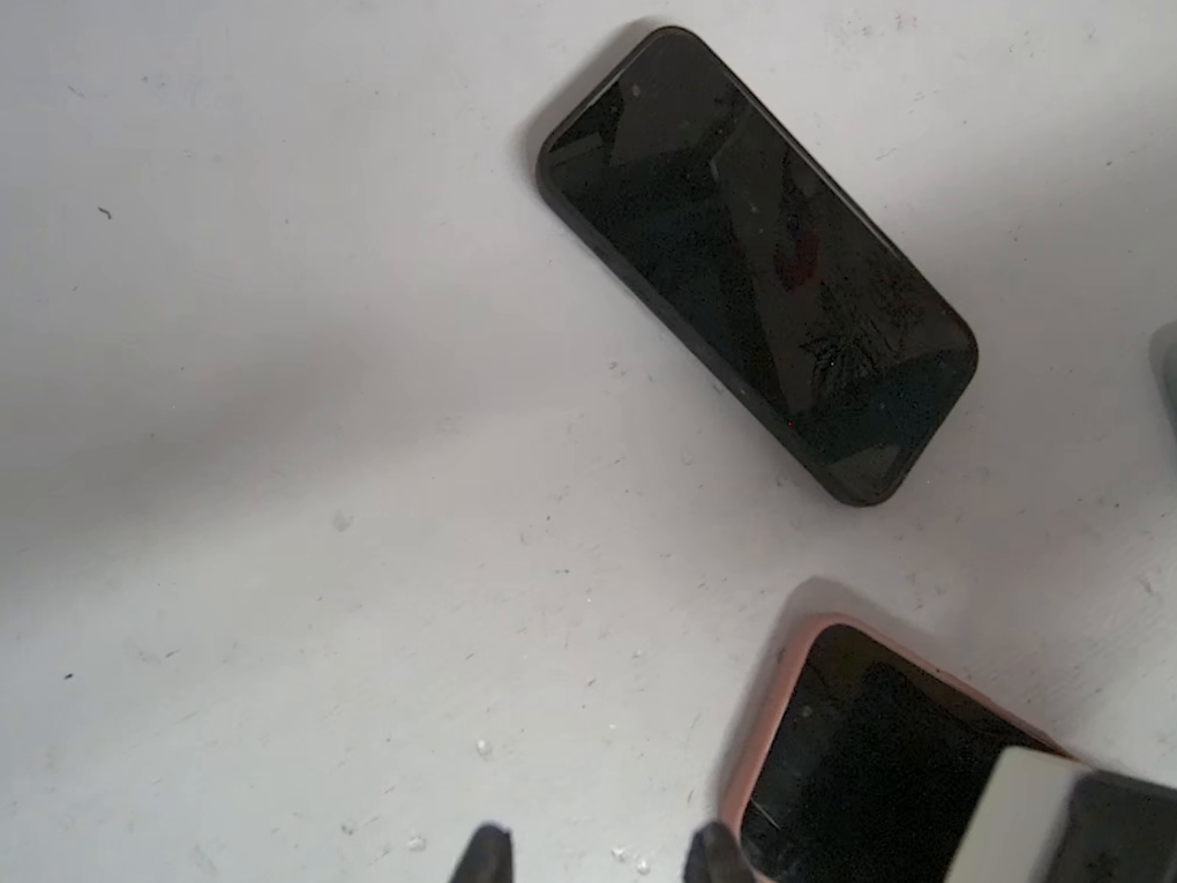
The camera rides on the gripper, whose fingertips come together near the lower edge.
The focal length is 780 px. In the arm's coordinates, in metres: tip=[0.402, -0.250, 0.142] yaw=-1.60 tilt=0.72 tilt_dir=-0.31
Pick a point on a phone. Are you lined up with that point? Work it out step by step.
Phone: at (683, 181)
Where the gripper would land if lowered straight down: (483, 721)
Offset right in the image: about 0.058 m
Offset up in the image: about 0.150 m
Image right, in the arm's axes = (cos(yaw), sin(yaw)) = (cos(-1.60), sin(-1.60)) = (-0.029, -1.000)
Image up, in the arm's axes = (-sin(yaw), cos(yaw)) = (1.000, -0.029)
Move = offset right * image right + offset up * image up = 0.058 * (-0.029, -1.000) + 0.150 * (1.000, -0.029) = (0.148, -0.062) m
New position = tip + move = (0.402, -0.250) + (0.148, -0.062) = (0.550, -0.312) m
Length of the move = sqrt(0.148^2 + (-0.062)^2) = 0.160 m
Lined up (within 0.02 m)? 0.160 >= 0.02, so no
